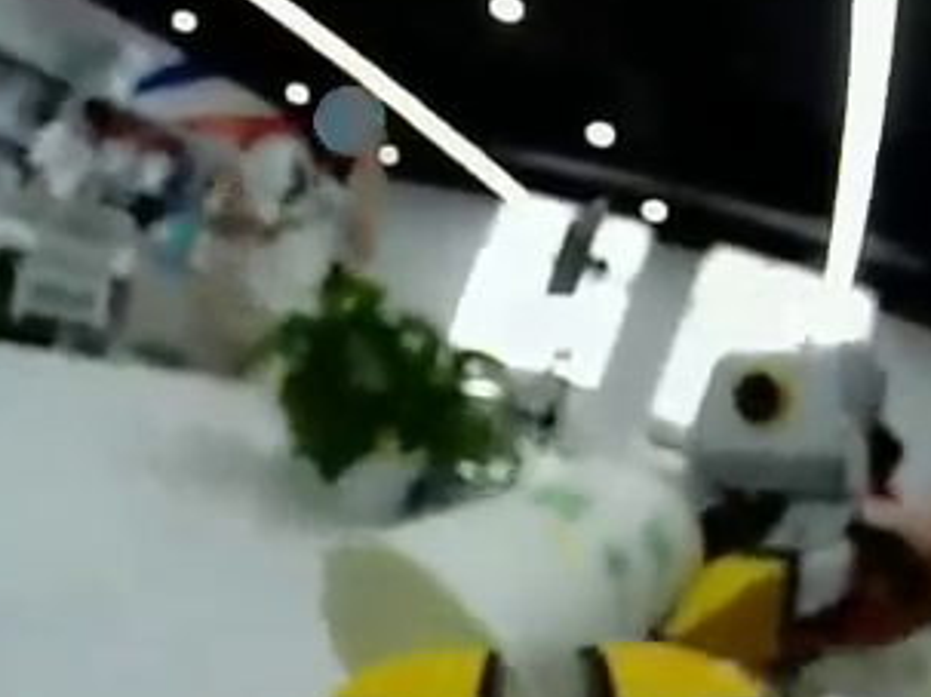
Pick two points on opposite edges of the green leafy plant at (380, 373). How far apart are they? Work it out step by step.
Real span ≈ 28.8 cm
Opposite edges: (282, 381), (500, 364)
Apparent span = √((500 − 282)² + (381 − 364)²) = 219 px
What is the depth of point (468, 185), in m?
6.489
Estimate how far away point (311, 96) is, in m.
5.884
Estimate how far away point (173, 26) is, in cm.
447.3
